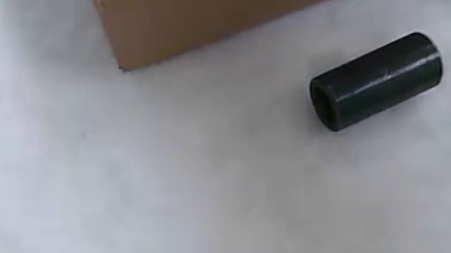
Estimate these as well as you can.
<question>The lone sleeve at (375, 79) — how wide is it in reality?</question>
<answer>1.8 cm, roughly.</answer>
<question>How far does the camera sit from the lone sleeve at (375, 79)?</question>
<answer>Maybe 15.7 cm.</answer>
